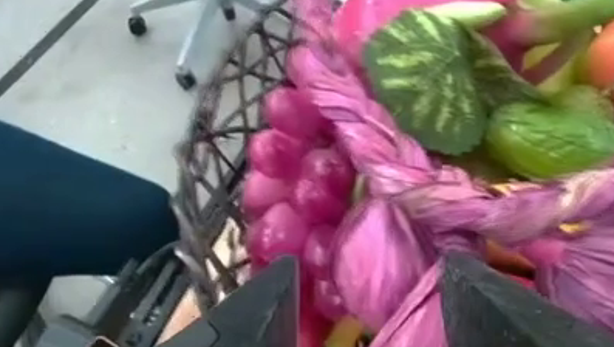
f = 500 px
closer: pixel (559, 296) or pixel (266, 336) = Pixel (266, 336)
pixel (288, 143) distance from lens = 0.182 metres
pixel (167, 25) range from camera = 1.920 metres
